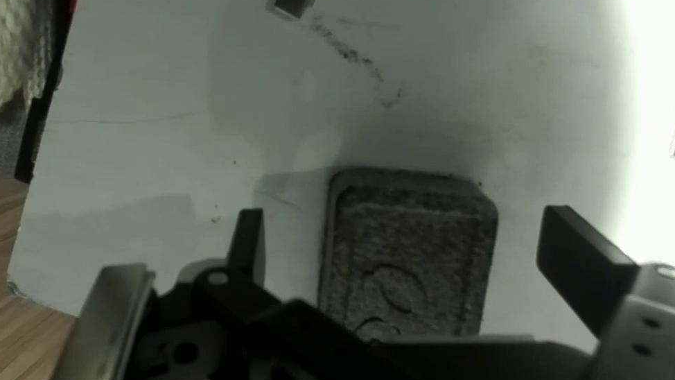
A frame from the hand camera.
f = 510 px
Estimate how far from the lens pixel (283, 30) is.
The depth is 6.8 in.
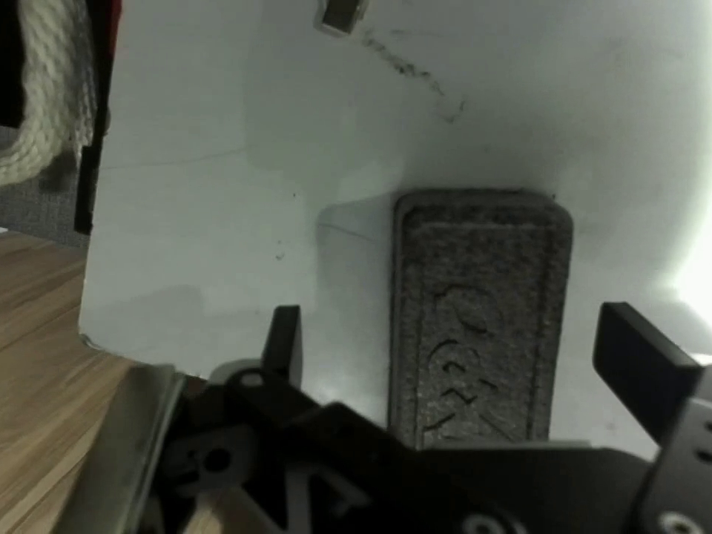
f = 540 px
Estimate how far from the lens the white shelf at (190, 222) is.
The depth is 7.6 in.
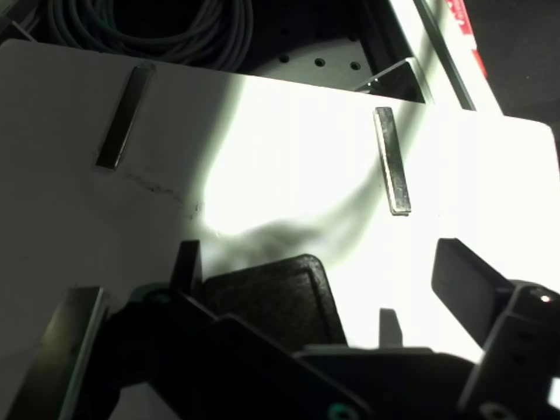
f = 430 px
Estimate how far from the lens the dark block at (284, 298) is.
The depth is 6.8 in.
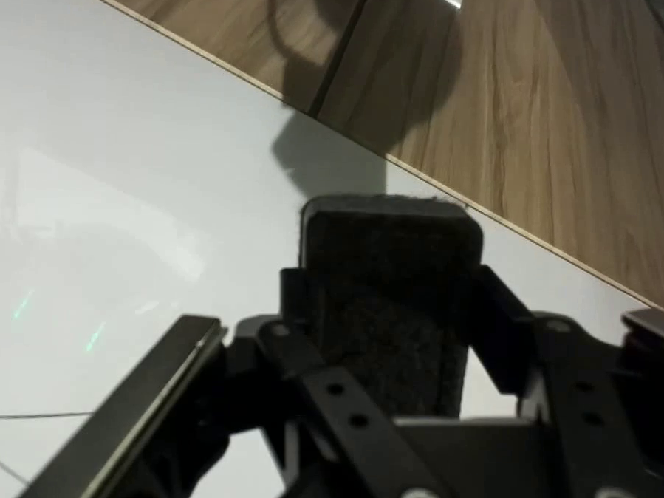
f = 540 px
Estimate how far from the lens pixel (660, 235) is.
The depth is 29.0 in.
